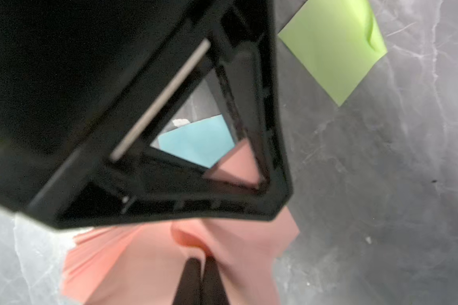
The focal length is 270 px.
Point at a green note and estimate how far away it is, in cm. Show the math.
Location: (333, 35)
Edges: (308, 71), (367, 1)
Apparent size = √((367 − 308)² + (71 − 1)²) = 92 px
Actual size ≈ 7.4 cm
Depth = focal length × actual size ÷ apparent size = 270 × 7.4 ÷ 92 = 21.7 cm
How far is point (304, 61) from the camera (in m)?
0.206
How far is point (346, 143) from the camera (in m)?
0.213
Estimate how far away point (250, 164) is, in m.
0.090
